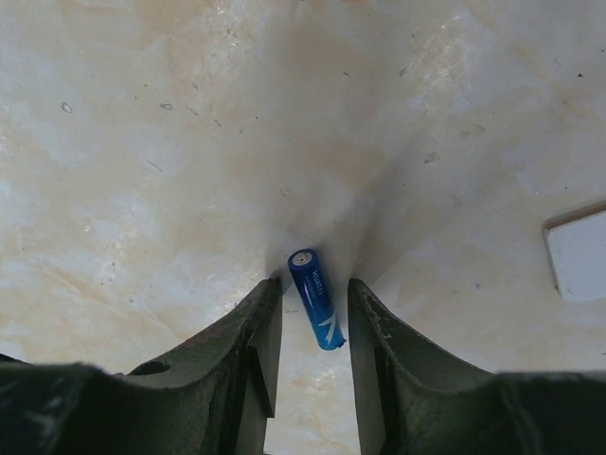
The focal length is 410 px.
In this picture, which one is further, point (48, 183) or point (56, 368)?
point (48, 183)

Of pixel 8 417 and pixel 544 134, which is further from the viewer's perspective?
pixel 544 134

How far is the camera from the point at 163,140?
0.121 m

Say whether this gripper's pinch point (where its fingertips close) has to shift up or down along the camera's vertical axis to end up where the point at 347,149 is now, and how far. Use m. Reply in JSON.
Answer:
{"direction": "up", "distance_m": 0.044}

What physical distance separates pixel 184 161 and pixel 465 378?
0.097 meters

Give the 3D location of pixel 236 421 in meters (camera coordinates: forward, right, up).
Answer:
(0.075, -0.012, -0.035)

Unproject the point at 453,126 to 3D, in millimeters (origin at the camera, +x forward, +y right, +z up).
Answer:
(112, 42, 28)

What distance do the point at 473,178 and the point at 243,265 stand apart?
82 mm

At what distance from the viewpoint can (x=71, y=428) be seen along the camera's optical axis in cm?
3.3

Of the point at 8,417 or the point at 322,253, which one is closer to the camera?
the point at 8,417

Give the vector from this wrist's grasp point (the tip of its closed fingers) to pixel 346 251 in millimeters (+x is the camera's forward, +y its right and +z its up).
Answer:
(-9, 11, 13)

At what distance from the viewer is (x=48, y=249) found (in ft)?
0.490

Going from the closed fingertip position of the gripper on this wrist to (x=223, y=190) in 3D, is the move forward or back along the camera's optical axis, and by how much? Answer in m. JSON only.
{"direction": "back", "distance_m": 0.019}

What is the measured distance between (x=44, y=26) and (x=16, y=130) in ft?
0.112

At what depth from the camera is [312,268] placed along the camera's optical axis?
0.139 meters

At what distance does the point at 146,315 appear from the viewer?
0.166 metres

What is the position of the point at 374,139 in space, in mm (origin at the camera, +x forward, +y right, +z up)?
(116, 20, 25)

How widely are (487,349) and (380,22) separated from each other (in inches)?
5.22

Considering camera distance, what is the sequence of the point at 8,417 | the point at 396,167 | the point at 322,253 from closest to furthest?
the point at 8,417
the point at 396,167
the point at 322,253

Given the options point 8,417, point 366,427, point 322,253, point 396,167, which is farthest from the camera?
point 322,253

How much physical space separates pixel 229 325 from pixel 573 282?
0.383 feet

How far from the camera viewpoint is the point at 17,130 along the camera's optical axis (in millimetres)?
123

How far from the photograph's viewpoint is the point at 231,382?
7.2 centimetres

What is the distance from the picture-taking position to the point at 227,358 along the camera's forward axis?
0.257 feet

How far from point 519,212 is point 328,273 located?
66 millimetres

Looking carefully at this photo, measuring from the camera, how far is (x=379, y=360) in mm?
79

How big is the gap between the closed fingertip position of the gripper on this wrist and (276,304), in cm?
2.0
